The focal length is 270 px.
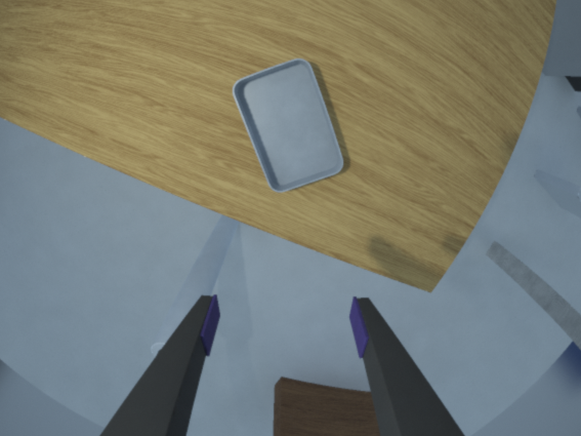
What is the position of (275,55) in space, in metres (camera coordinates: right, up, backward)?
(-0.021, 0.219, -0.324)

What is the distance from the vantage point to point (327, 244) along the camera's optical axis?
1.419 ft

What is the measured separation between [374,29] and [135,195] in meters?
1.27

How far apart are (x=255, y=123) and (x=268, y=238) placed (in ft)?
3.18

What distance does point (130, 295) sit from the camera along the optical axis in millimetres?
1440

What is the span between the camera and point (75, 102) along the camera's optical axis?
329 mm

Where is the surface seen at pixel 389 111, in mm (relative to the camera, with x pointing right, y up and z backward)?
(143, 153, -354)

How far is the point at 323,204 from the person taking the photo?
407 millimetres

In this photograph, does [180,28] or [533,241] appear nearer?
[180,28]

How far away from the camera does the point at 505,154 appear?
0.37 meters

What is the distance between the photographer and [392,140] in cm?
37.0

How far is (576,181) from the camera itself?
1.18 meters

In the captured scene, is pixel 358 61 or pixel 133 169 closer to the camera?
pixel 358 61

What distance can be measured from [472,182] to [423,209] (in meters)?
0.11

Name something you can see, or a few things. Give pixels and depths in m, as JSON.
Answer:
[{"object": "tray", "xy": [288, 125], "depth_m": 0.359}]

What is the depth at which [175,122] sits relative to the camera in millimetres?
355

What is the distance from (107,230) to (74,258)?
1.357ft

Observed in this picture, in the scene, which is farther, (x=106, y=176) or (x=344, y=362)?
(x=344, y=362)
